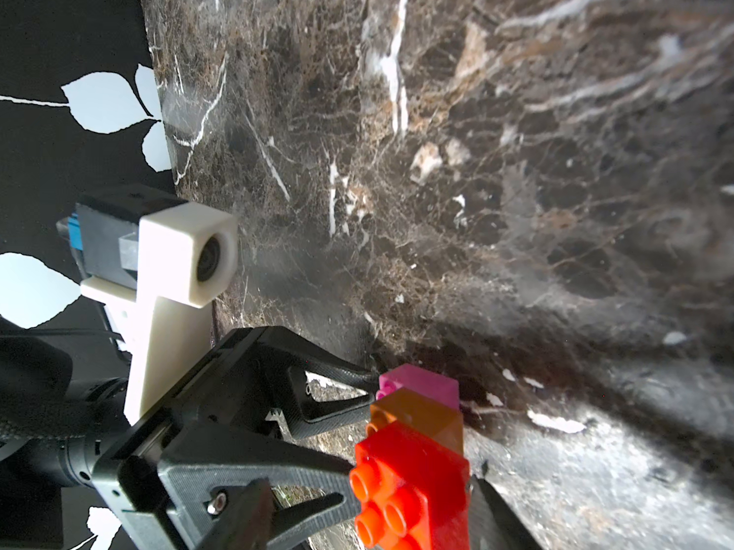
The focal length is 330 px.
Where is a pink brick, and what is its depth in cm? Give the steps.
Position in the image: (434, 385)
Opposite edges: (379, 379), (458, 390)
Span in the image = sqrt((458 - 379)^2 + (390 - 379)^2) = 80 px
True span ≈ 3.5 cm
Depth = focal length * true span / span in the image = 330 * 3.5 / 80 = 14.4 cm
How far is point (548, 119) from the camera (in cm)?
9.9
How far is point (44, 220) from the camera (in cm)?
45.5
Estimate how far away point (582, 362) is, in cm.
10.5
